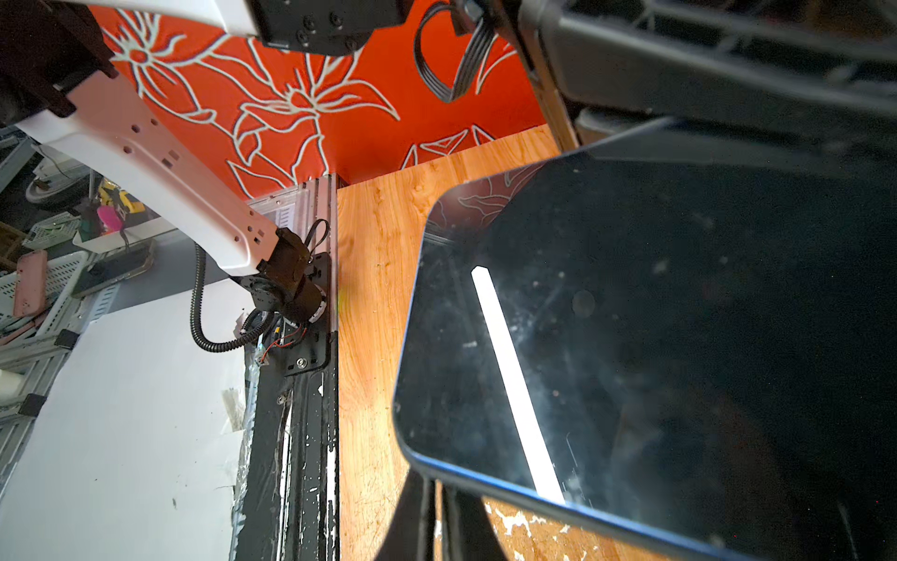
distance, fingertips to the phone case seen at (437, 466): 3.4 cm
